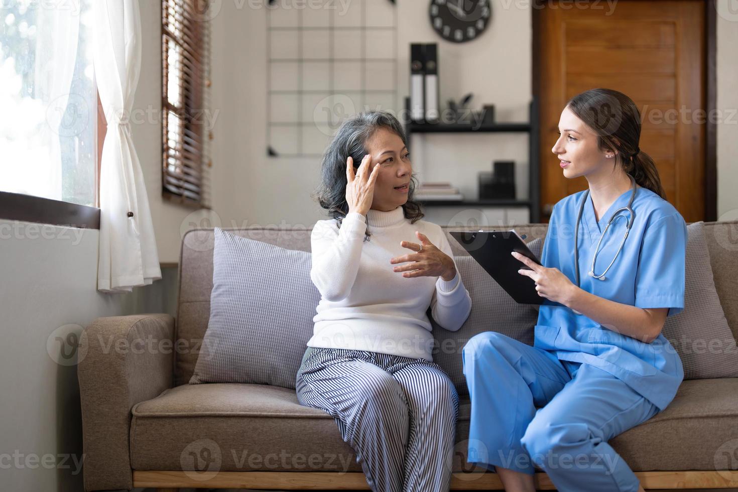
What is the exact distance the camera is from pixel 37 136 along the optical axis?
5.49 feet

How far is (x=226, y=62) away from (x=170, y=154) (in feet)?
3.82

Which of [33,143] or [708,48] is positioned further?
[708,48]

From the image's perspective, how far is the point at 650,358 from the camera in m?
1.43

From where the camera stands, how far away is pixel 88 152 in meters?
1.97

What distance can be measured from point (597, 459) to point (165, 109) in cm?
225

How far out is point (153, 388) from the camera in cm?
168

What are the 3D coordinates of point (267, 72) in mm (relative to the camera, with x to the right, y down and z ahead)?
(-615, -1053, 3873)

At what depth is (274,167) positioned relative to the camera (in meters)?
3.87

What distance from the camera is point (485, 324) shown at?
1822 millimetres

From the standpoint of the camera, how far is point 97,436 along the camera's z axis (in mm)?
1487

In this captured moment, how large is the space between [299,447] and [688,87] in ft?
11.6

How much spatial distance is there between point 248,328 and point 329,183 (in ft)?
1.55

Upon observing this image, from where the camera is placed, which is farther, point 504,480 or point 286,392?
point 286,392

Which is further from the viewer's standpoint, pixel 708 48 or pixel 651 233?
pixel 708 48

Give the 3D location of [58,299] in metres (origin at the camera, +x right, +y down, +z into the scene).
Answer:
(-0.80, 0.14, 1.64)

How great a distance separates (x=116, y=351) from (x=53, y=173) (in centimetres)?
58

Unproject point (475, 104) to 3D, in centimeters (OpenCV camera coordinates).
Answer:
(64, -85, 386)

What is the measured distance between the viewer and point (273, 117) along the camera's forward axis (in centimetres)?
386

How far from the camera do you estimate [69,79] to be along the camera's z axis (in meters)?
1.82

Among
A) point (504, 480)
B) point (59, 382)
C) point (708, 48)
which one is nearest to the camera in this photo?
point (504, 480)

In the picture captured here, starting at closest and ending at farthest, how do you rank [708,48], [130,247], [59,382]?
[59,382] < [130,247] < [708,48]

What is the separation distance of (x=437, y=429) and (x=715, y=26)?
3581 millimetres
